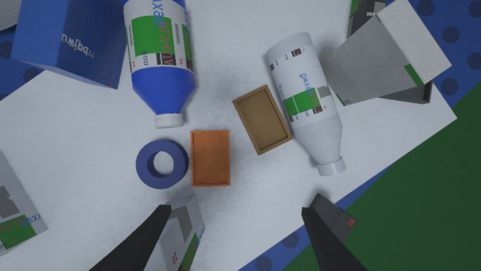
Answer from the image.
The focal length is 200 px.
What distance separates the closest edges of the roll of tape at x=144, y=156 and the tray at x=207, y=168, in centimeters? 0.5
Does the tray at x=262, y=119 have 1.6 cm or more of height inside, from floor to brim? no
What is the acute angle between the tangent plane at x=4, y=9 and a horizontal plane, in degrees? 0
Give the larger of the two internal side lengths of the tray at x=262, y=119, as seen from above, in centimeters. 6.6
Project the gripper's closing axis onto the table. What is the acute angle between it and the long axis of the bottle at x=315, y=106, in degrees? 69
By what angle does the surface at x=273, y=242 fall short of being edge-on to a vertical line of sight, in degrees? 89
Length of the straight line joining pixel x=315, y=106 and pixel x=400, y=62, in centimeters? 7.4
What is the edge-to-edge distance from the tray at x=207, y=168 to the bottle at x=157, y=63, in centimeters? 1.4
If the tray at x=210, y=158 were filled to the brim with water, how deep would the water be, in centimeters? 0.9
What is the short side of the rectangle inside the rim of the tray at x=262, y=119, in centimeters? 3.9
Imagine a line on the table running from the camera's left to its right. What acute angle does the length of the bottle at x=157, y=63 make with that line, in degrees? 83
